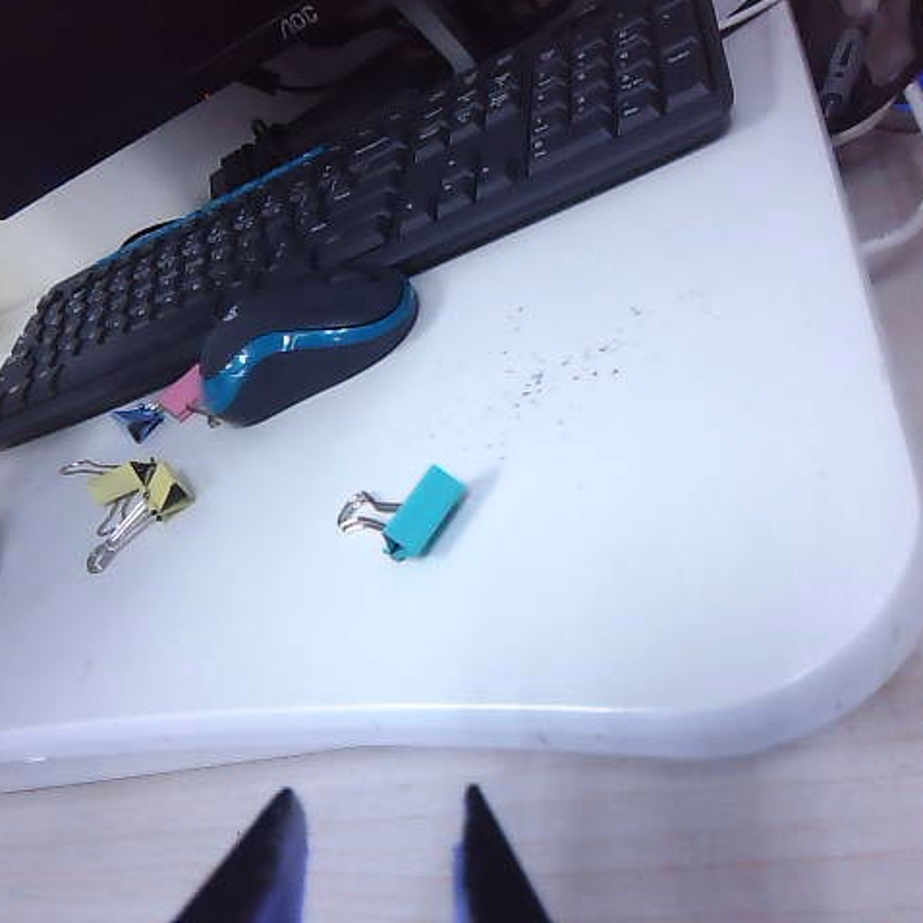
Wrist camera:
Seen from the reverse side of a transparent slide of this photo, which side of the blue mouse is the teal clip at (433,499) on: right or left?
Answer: left
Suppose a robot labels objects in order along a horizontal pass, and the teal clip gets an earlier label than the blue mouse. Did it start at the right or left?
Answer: right
